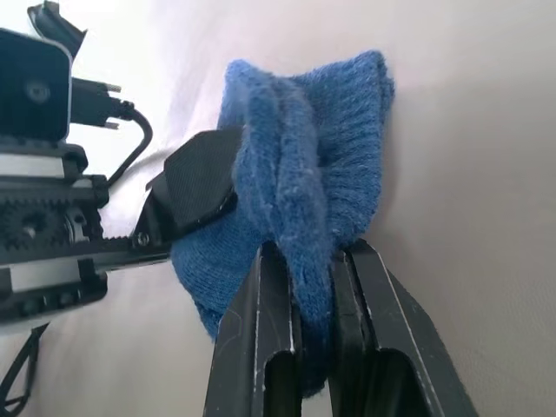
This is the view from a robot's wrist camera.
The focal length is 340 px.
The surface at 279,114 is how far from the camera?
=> 8cm.
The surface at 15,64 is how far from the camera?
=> 13cm.
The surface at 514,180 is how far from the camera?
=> 10cm.
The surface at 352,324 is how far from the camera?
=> 6cm.
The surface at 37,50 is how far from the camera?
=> 14cm.
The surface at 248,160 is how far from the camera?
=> 8cm.
